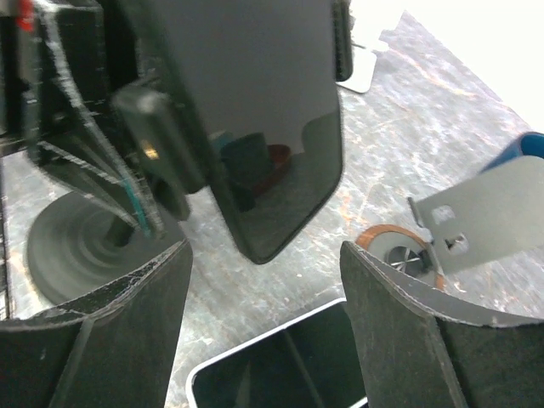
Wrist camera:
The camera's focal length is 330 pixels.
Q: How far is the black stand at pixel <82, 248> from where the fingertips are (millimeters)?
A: The separation between the fingertips and the black stand at pixel <82, 248> measures 163 mm.
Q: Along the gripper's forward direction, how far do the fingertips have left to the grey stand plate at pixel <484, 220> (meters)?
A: For the fingertips to be even with the grey stand plate at pixel <484, 220>, the arm must advance 0.07 m.
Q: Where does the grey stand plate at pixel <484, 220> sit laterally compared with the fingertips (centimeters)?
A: The left-right offset of the grey stand plate at pixel <484, 220> with respect to the end effector is 16 cm right.
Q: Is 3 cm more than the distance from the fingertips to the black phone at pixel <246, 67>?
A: no
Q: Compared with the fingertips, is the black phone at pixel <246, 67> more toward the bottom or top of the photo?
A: The black phone at pixel <246, 67> is nearer the top of the photo than the fingertips.
